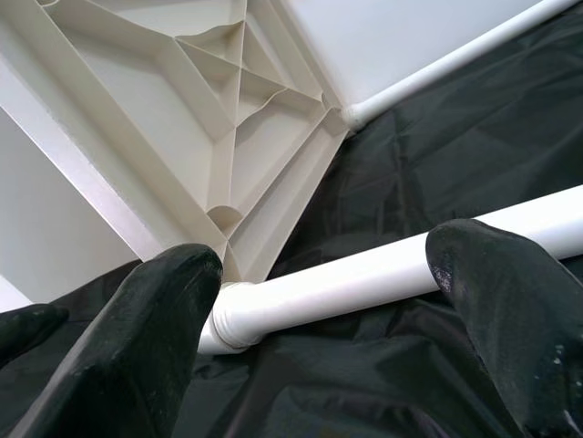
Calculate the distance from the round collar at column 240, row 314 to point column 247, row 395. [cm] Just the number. 5.9
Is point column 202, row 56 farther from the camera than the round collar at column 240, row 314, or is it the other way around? point column 202, row 56
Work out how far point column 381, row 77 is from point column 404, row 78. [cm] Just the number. 4.3
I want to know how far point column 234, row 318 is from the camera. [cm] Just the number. 29.1
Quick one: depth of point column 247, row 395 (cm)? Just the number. 25.9
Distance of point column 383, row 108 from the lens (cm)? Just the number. 68.3
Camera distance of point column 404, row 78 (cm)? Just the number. 67.8
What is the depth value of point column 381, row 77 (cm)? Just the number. 68.8
